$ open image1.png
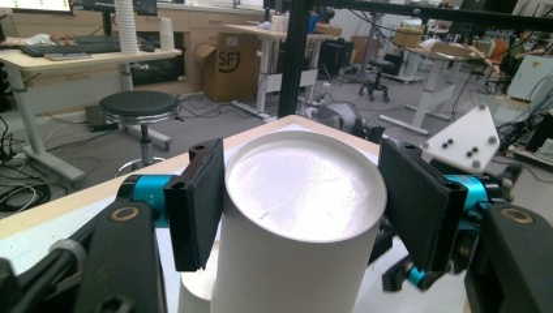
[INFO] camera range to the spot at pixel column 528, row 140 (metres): 2.43
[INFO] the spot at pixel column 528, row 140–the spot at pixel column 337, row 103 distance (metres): 1.71
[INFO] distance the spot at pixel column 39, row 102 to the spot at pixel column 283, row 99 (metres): 1.36
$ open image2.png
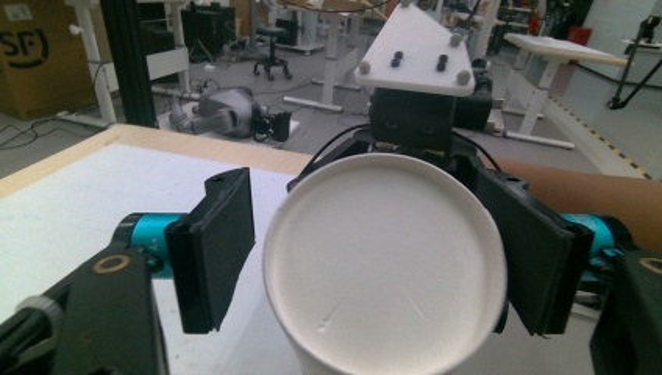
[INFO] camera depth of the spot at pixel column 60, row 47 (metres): 2.08
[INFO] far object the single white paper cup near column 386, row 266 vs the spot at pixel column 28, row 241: spot at pixel column 28, row 241
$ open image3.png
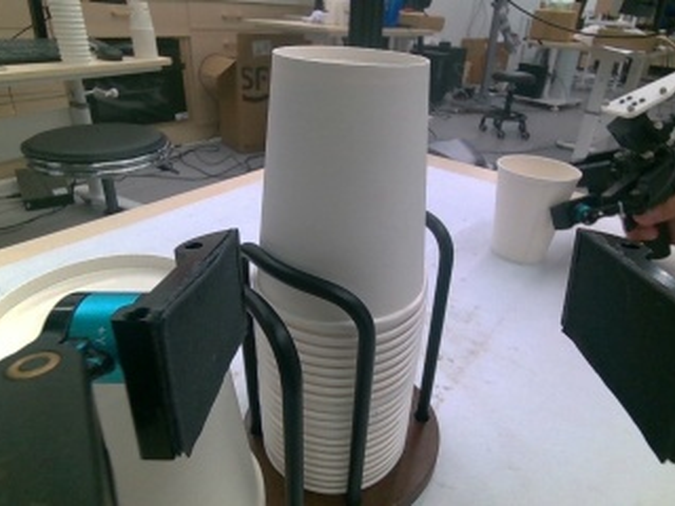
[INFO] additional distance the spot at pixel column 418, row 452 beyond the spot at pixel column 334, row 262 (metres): 0.08
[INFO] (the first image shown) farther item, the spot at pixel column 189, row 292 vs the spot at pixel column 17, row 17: spot at pixel column 17, row 17
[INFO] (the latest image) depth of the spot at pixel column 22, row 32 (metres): 2.11
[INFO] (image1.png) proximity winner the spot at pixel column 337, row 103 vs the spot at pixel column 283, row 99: spot at pixel column 283, row 99
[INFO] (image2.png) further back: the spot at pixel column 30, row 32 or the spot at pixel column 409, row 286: spot at pixel column 30, row 32
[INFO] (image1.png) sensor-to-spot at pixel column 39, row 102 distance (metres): 1.55
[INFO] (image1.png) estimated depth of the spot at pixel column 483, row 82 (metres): 5.01
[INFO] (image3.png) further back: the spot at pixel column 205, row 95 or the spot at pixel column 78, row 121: spot at pixel column 205, row 95
